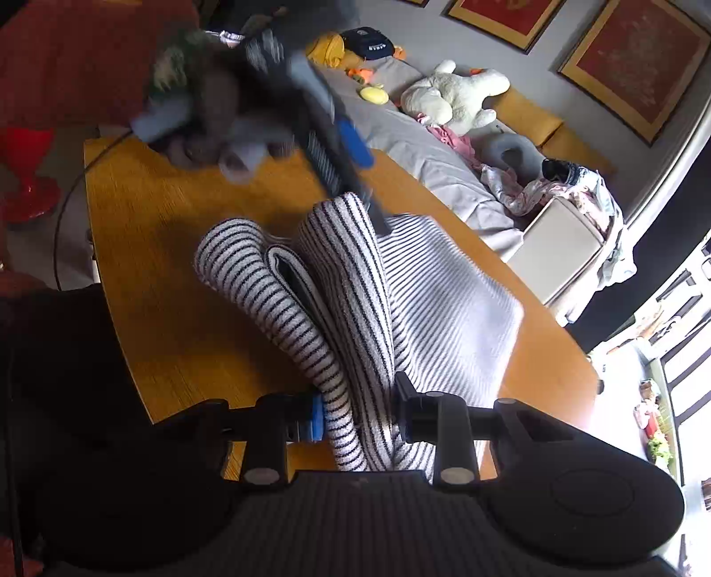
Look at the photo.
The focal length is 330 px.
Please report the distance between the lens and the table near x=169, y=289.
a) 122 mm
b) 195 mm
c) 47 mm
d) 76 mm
b) 195 mm
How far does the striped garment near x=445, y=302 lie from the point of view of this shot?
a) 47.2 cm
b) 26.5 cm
b) 26.5 cm
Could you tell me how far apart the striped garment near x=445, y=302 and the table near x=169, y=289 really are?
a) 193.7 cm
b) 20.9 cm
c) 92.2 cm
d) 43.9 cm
b) 20.9 cm
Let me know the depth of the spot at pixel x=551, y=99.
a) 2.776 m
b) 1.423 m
b) 1.423 m
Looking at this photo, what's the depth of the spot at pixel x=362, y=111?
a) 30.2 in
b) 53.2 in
b) 53.2 in
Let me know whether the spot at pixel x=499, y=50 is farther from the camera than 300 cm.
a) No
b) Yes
a) No
